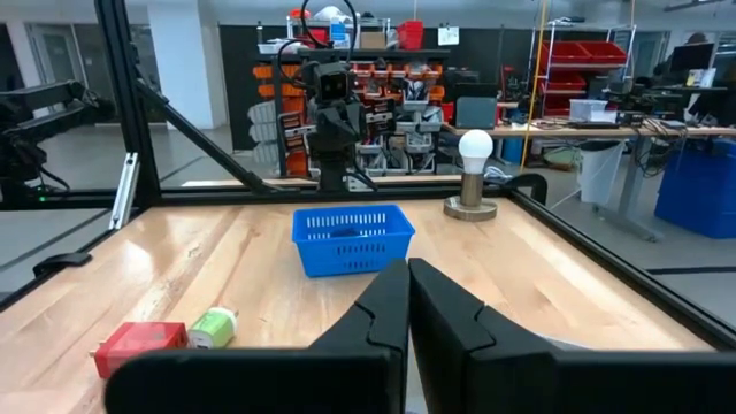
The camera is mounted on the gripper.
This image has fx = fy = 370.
Input: How far into the scene is the spot at pixel (32, 184), counting from the camera?
a) 1.48 metres
b) 0.73 metres
Output: b
Input: How much distance lies between the spot at pixel (582, 286) and the spot at pixel (32, 184), point to point?
a) 0.97 metres
b) 9.24 metres
c) 2.06 metres
d) 4.36 metres
Output: a
Input: Along the viewing direction, how far away is the spot at pixel (672, 127)?
a) 10.00 metres
b) 4.87 metres
c) 2.37 metres
d) 1.15 metres
Output: c
Input: distance from the spot at pixel (603, 207) to the spot at pixel (672, 127)?
a) 1.47 metres
b) 0.20 metres
c) 0.39 metres
d) 0.76 metres
Output: d
Input: What's the front-to-back distance from the spot at pixel (398, 239) to the spot at pixel (603, 207), relative to the camera?
a) 5.01 metres
b) 1.20 metres
c) 2.45 metres
d) 10.25 metres
Output: c
Input: Give me the depth of the spot at pixel (53, 60).
a) 2.70 metres
b) 4.27 metres
c) 1.70 metres
Output: b
Input: Is distance camera to the spot at pixel (296, 275) smaller than 0.7 metres?
a) No
b) Yes
Output: b
Input: Please report the distance between the lens and the spot at pixel (582, 286).
a) 0.46 metres
b) 0.27 metres
Output: a
